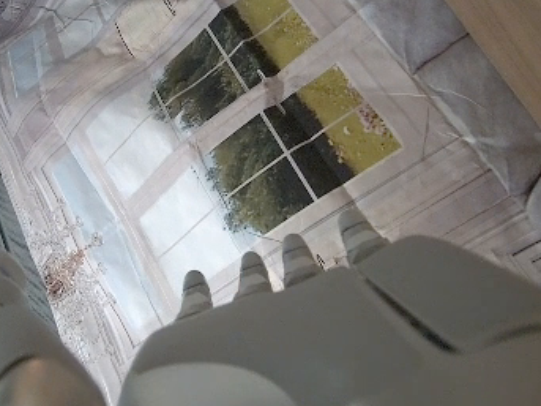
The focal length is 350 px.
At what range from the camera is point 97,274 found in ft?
2.030

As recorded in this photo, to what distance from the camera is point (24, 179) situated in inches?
26.22

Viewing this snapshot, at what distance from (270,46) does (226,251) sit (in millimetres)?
302

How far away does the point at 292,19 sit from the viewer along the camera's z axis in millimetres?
566

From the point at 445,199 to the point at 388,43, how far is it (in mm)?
207

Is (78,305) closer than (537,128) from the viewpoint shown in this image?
No

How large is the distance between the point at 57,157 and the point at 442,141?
25.63 inches

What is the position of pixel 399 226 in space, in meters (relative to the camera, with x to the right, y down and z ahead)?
(0.154, 0.028, 0.485)

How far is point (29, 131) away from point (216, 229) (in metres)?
0.476

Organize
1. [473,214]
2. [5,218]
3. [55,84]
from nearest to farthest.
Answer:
[473,214] < [55,84] < [5,218]

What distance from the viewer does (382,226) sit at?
484mm

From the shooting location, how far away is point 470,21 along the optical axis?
0.497m

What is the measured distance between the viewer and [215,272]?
1.783ft

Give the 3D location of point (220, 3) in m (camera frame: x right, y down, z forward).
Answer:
(-0.090, -0.309, 0.593)

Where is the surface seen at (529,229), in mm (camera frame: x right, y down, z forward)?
(293, 30, 487)

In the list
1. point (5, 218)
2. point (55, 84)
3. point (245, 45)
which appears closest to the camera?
point (245, 45)

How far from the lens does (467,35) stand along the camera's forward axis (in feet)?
1.701

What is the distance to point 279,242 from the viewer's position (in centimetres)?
49.3

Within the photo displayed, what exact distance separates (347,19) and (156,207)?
39.2 cm

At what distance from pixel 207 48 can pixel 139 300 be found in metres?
0.421

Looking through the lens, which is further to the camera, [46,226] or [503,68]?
[46,226]

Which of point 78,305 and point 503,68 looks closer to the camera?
point 503,68

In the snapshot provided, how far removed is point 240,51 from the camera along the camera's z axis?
22.35 inches
